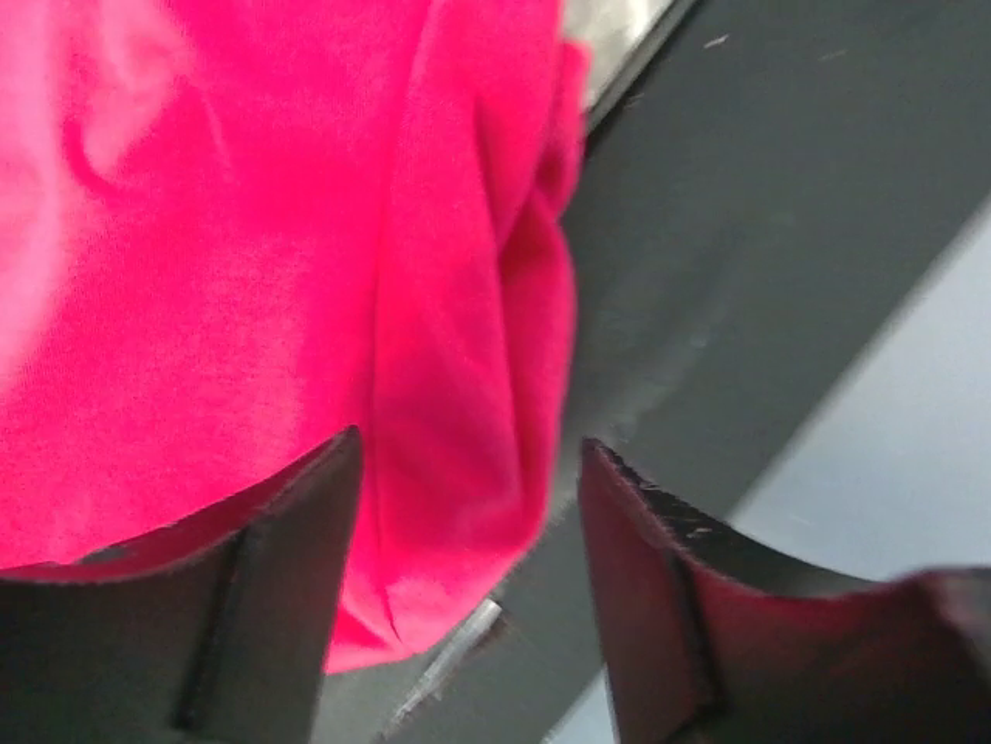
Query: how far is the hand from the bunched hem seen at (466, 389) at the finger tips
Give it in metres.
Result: 0.014
